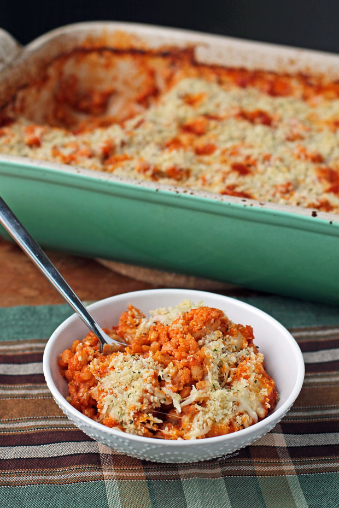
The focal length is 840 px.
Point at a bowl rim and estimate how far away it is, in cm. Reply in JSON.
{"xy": [174, 443], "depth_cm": 42.5}
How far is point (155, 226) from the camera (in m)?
0.606
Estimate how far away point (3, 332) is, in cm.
57.8
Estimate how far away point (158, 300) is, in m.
0.533
